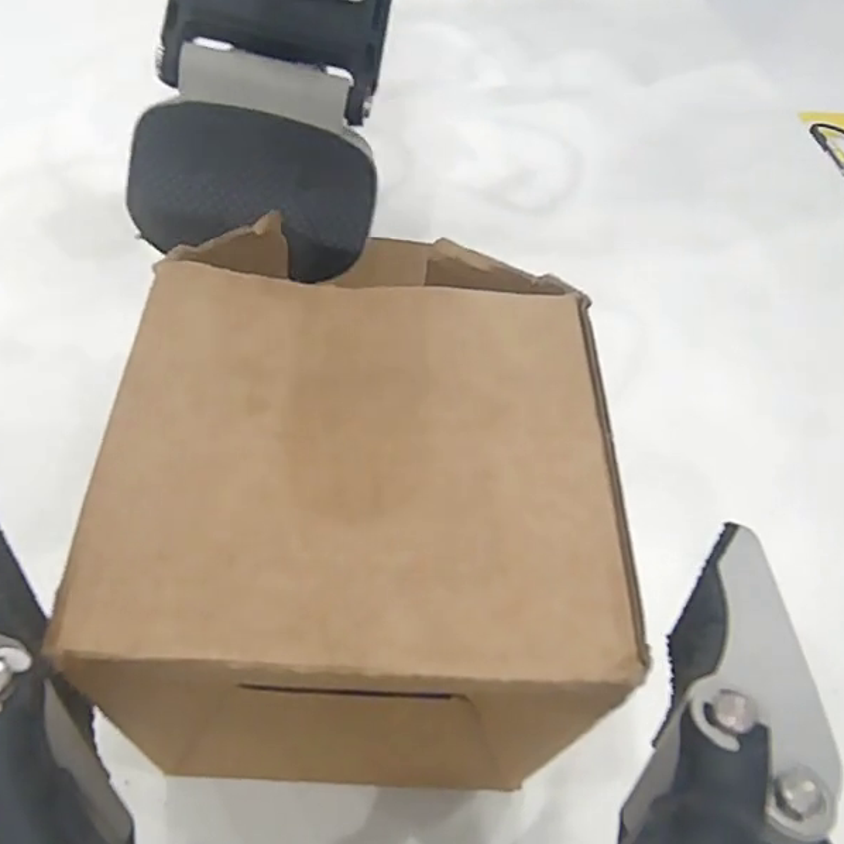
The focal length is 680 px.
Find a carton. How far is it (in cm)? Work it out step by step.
Position in the image: (354, 476)
Opposite edges: (86, 496), (627, 524)
Size in pixels = √((627 - 86)² + (524 - 496)²) = 542 px
Physical size ≈ 8.3 cm
Distance from the camera = focal length × physical size / size in pixels = 680 × 8.3 / 542 = 10.4 cm
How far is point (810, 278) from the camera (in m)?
0.27
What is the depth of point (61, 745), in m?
0.08
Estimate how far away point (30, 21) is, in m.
0.35
